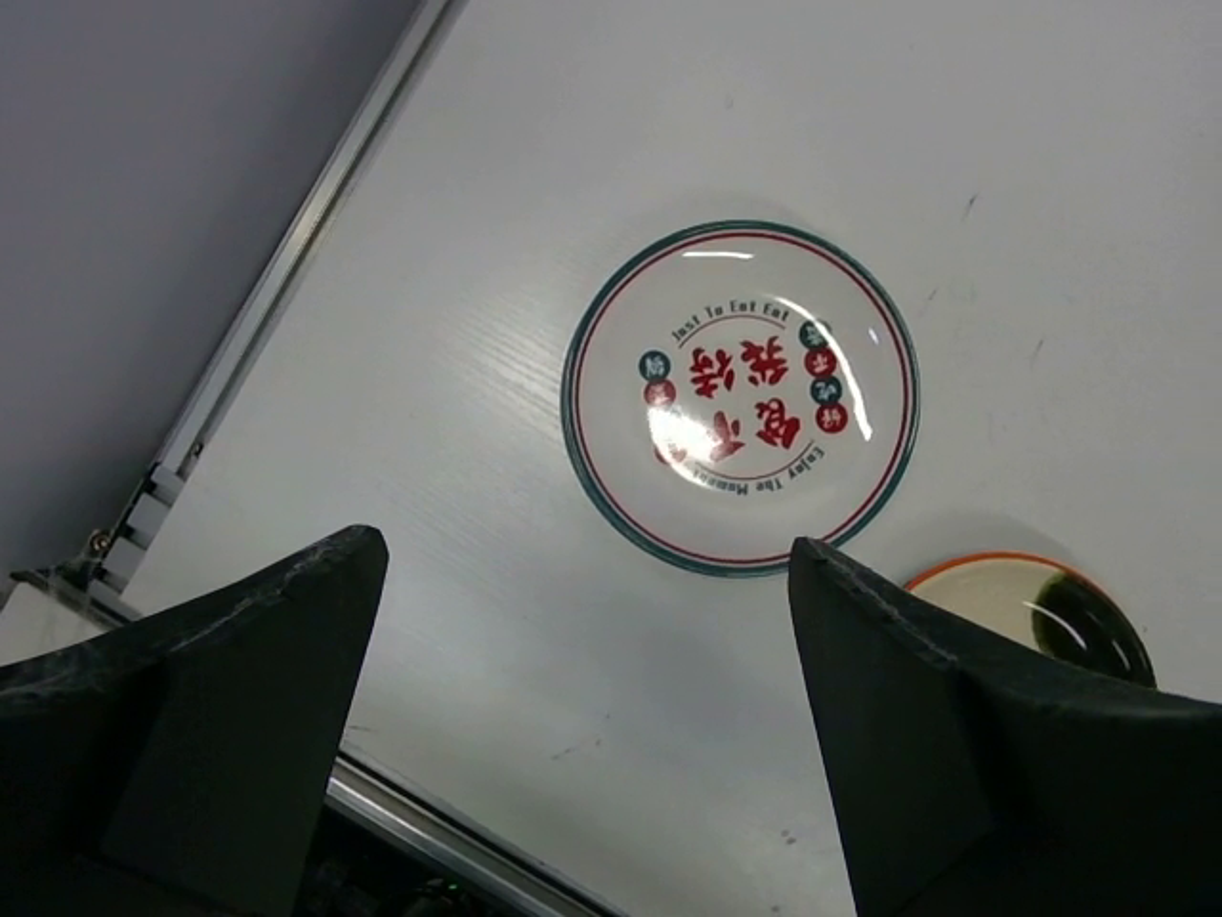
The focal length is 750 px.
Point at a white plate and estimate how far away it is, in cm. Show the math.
Pixel: (739, 396)
Endpoints: (642, 547), (839, 252)
Apparent span = sqrt((839 - 642)^2 + (547 - 252)^2) = 355 px
Real span: about 18.1 cm
Distance from the camera = focal length * real span / apparent span = 750 * 18.1 / 355 = 38.2 cm
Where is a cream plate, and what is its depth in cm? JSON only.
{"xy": [1041, 612], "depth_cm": 39.0}
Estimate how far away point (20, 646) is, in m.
0.413
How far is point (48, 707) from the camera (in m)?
0.063
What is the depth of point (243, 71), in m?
0.363
